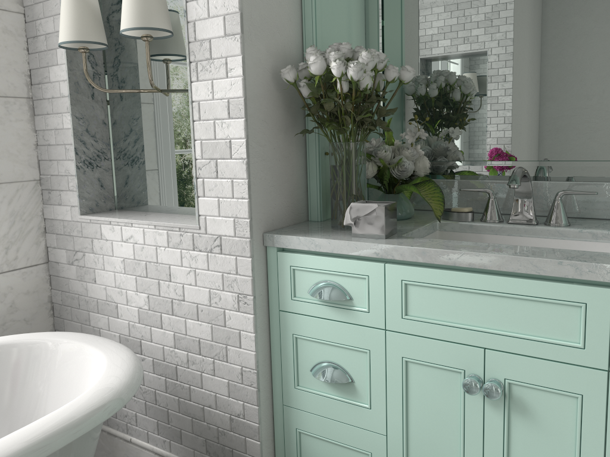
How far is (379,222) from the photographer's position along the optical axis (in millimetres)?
1666

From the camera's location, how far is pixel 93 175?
232 centimetres

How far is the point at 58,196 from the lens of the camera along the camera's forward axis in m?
2.35

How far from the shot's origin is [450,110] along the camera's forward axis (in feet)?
7.06

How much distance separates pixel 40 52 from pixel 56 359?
4.29 ft

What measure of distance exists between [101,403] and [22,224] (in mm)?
1207

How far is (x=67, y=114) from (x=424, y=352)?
1723mm

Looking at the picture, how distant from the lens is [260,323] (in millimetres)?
1848

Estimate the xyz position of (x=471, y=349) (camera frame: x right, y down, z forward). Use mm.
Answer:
(470, 405, 1490)

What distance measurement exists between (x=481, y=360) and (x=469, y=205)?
816 millimetres

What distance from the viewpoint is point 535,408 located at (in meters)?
1.42

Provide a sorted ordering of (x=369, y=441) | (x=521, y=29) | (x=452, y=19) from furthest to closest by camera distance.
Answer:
(x=452, y=19), (x=521, y=29), (x=369, y=441)

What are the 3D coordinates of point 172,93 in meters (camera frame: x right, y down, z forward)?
(-0.54, -0.46, 2.14)

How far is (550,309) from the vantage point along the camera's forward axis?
4.49 ft

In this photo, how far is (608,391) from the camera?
1.33 metres

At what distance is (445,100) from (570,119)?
1.56ft

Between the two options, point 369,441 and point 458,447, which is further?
point 369,441

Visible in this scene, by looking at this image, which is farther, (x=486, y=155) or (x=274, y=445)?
(x=486, y=155)

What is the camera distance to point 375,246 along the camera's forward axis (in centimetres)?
161

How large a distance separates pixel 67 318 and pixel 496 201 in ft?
6.35

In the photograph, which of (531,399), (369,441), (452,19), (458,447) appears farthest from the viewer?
(452,19)

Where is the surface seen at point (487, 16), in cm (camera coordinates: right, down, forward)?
(70, -73, 203)

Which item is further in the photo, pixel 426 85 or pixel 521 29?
pixel 426 85
